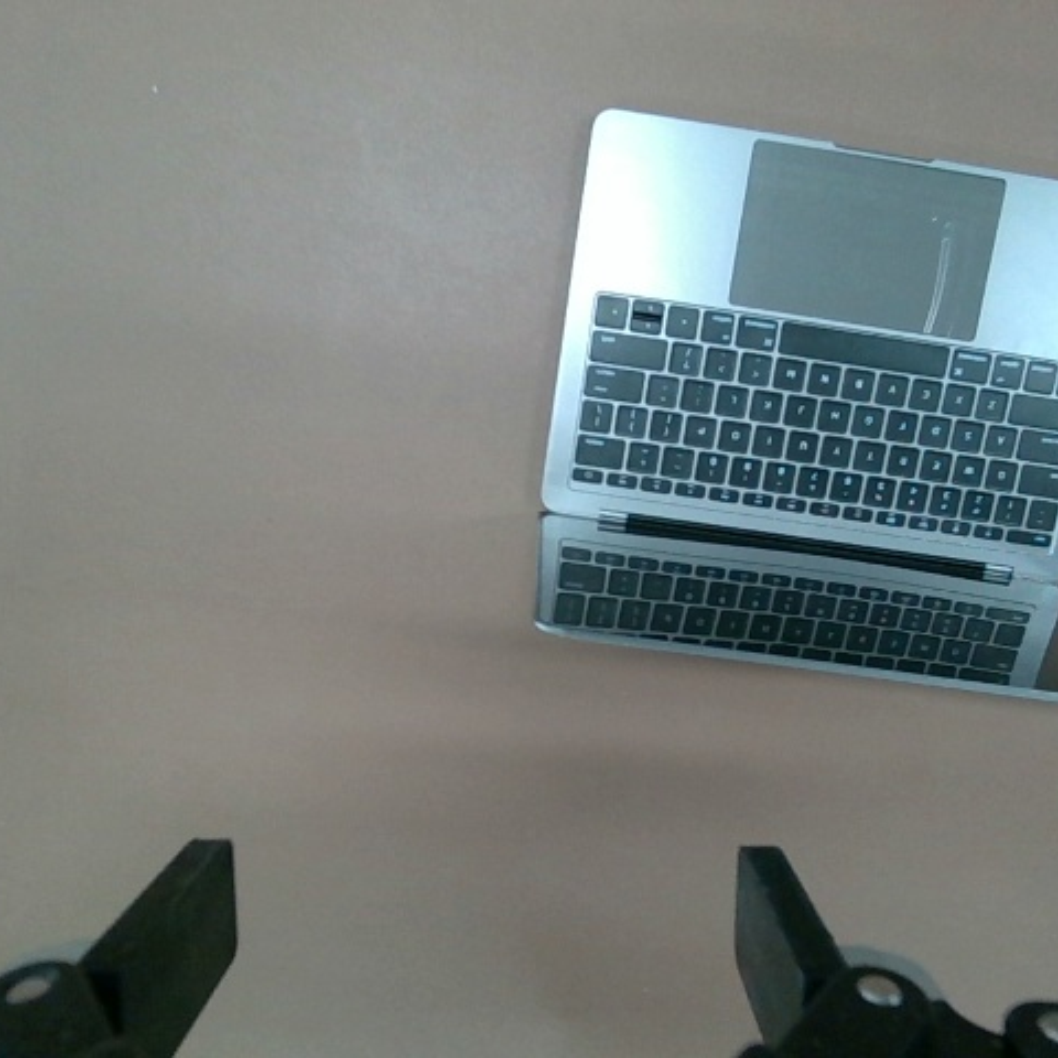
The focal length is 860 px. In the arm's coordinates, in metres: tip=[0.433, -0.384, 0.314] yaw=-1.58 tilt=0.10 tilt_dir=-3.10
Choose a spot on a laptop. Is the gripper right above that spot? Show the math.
Laptop: at (840, 358)
Going straight down, the gripper lands at: (520, 541)
Gap right in the picture ~ 0.173 m
Gap up in the picture ~ 0.097 m
Picture right, in the arm's axes = (cos(yaw), sin(yaw)) = (cos(-1.58), sin(-1.58)) = (-0.009, -1.000)
Picture up, in the arm's axes = (-sin(yaw), cos(yaw)) = (1.000, -0.009)
Move = gap right * picture right + gap up * picture up = 0.173 * (-0.009, -1.000) + 0.097 * (1.000, -0.009) = (0.095, -0.174) m
Goal = tip + move = (0.433, -0.384) + (0.095, -0.174) = (0.528, -0.558) m
Distance to move = sqrt(0.095**2 + (-0.174)**2) = 0.198 m
Lined up (within 0.02 m)? 0.198 >= 0.02, so no
